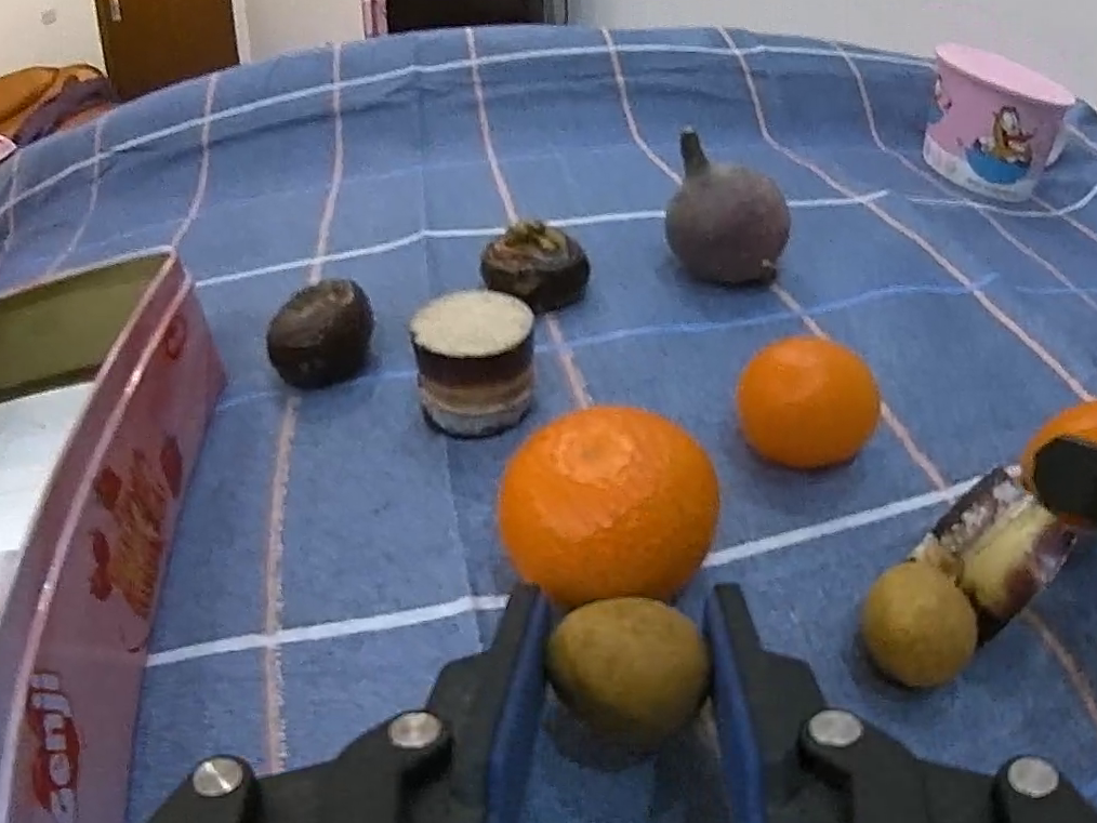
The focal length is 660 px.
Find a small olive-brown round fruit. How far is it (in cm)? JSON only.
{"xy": [629, 662], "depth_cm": 10.1}
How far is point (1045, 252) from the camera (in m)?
0.31
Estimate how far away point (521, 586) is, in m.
0.12
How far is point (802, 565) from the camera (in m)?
0.15
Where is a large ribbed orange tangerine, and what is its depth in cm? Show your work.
Location: (610, 501)
Opposite edges: (496, 513), (718, 497)
Size in pixels = √((718 - 496)² + (513 - 497)²) = 223 px
Physical size ≈ 4.6 cm
Distance = focal length · physical size / size in pixels = 660 · 4.6 / 223 = 13.6 cm
